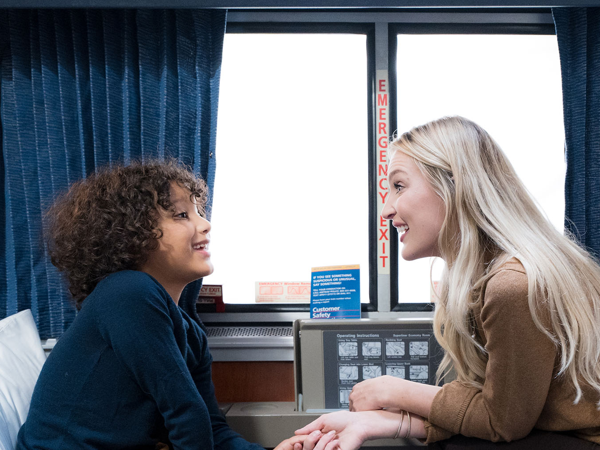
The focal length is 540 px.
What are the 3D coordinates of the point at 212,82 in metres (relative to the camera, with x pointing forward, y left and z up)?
(1.88, 0.31, 0.50)

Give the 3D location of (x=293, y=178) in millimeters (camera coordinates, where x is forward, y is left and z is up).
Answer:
(2165, 30, 187)

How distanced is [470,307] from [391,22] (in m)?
1.37

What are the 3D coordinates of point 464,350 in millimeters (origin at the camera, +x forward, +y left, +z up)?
(1180, -345, -265)

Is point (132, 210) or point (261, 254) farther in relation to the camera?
point (261, 254)

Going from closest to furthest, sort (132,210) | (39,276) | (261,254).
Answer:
(132,210) → (39,276) → (261,254)

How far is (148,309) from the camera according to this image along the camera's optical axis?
1069 millimetres

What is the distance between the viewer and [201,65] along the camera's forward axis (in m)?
1.87

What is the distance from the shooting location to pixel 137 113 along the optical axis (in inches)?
73.7

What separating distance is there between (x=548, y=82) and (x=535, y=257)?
141 cm

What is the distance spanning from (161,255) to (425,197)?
61 centimetres

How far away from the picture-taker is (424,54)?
2169mm

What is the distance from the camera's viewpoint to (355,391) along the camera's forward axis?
4.18 ft

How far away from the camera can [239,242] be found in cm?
213

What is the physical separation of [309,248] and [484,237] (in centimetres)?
106

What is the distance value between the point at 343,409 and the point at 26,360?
34.6 inches

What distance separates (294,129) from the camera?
217cm

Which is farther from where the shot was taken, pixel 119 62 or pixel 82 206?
pixel 119 62

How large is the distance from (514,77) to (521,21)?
21 centimetres

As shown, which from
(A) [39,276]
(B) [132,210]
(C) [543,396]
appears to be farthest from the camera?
(A) [39,276]

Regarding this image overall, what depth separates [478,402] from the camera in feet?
3.55

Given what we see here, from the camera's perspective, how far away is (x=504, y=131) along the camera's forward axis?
7.15 feet
